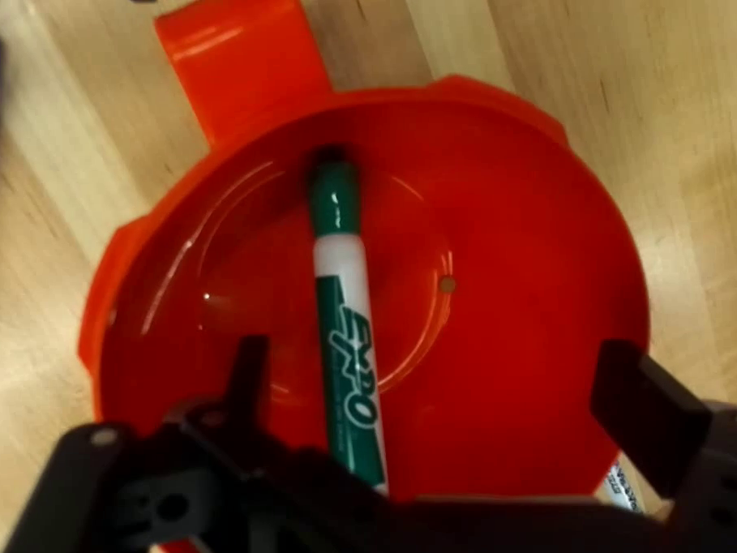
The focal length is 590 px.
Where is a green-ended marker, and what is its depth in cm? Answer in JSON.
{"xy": [341, 274], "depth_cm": 18.4}
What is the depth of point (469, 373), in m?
0.211
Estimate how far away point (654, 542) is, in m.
0.078
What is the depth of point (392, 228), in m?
0.212
